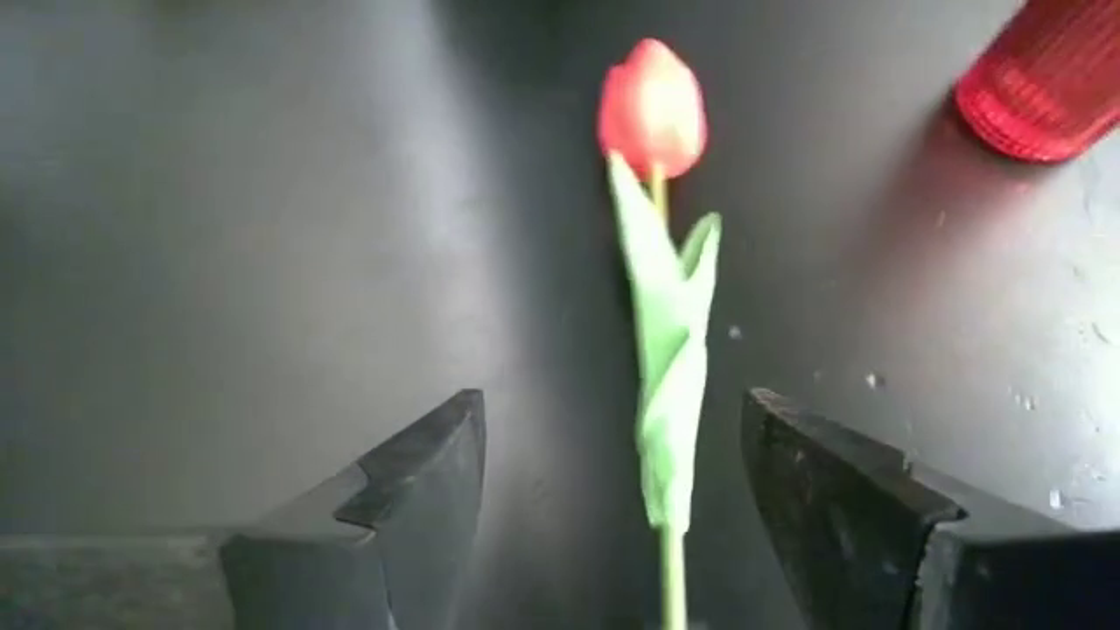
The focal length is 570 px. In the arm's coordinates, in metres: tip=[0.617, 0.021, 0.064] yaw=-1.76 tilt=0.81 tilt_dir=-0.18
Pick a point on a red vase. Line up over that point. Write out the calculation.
Red vase: pixel (1050, 79)
Going straight down, the gripper lands at: (608, 474)
Offset right in the image ≈ 0.151 m
Offset up in the image ≈ 0.126 m
Image right, in the arm's axes = (cos(yaw), sin(yaw)) = (cos(-1.76), sin(-1.76)) = (-0.188, -0.982)
Image up, in the arm's axes = (-sin(yaw), cos(yaw)) = (0.982, -0.188)
Move = offset right × image right + offset up × image up = 0.151 × (-0.188, -0.982) + 0.126 × (0.982, -0.188) = (0.095, -0.172) m
Target = tip + move = (0.617, 0.021) + (0.095, -0.172) = (0.712, -0.151) m
Length of the move = √(0.095² + (-0.172)²) = 0.196 m
Already lined up (within 0.02 m)? 0.196 ≥ 0.02, so no
